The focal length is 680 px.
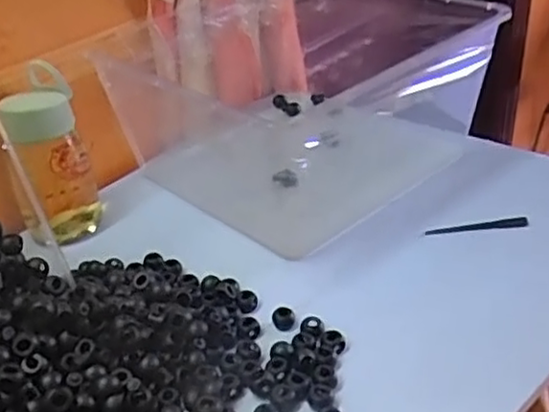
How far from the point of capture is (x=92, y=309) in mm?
480

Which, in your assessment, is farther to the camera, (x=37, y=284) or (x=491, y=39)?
(x=491, y=39)

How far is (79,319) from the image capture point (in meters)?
0.470

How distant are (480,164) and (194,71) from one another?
0.337 metres

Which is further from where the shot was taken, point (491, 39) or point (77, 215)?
point (77, 215)

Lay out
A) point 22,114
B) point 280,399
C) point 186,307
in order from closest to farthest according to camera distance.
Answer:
1. point 280,399
2. point 186,307
3. point 22,114

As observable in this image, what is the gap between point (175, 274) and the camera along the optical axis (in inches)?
22.40

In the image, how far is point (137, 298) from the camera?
1.670ft

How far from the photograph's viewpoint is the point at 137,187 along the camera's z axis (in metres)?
0.711

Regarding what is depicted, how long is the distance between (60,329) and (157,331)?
0.221 feet

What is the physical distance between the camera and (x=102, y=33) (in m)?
0.700

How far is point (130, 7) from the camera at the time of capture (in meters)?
0.724

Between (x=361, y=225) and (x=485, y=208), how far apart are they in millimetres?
110

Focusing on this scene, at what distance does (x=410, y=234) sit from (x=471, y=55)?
0.167 meters

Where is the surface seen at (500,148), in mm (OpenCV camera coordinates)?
(227, -57, 694)

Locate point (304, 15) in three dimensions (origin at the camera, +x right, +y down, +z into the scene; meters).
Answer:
(0.057, -0.370, 1.321)

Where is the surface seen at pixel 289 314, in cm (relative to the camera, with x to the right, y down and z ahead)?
(1.2, 8.3, 51.5)

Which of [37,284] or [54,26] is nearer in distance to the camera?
[37,284]

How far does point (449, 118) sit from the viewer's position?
74.5 centimetres

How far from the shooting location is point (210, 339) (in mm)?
487

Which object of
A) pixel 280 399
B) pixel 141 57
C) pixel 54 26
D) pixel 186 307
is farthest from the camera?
pixel 141 57

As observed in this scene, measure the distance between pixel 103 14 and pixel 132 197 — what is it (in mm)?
196

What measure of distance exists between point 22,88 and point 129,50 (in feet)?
0.426
